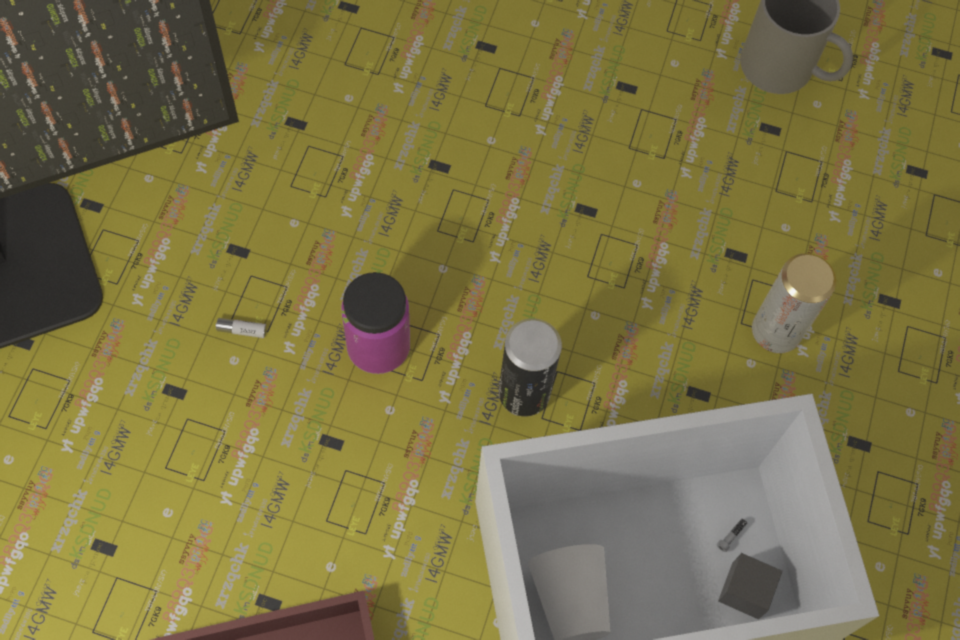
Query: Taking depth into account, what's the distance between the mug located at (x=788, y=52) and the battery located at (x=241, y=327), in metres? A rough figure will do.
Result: ~0.7 m
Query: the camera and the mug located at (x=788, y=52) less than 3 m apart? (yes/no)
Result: yes
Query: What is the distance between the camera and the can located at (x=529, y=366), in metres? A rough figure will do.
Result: ~1.2 m
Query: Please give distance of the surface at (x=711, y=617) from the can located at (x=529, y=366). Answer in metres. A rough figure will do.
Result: ~0.3 m
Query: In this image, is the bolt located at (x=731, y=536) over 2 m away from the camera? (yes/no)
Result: no
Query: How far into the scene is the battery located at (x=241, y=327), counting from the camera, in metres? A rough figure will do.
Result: ~1.3 m
